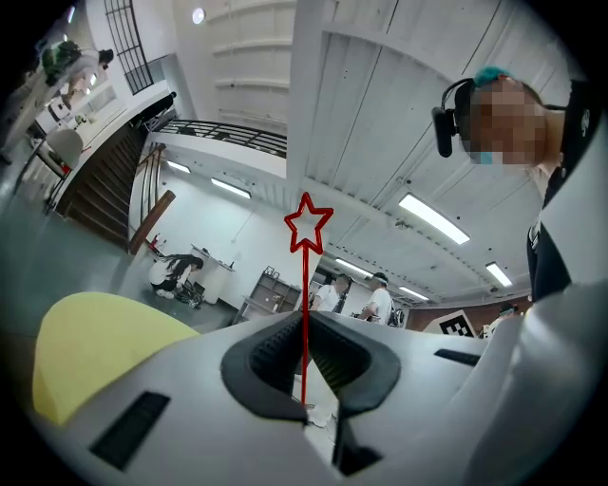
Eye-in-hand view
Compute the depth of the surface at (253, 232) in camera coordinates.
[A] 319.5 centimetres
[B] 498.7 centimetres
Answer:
A
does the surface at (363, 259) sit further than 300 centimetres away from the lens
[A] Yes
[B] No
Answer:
A
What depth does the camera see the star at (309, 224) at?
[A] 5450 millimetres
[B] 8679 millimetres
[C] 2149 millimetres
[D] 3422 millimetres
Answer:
D
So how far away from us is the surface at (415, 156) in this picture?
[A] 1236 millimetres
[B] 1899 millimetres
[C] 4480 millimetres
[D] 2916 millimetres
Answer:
A
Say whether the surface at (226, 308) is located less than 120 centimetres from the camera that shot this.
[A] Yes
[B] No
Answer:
B
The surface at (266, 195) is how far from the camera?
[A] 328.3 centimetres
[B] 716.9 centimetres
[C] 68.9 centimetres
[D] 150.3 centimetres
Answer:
A
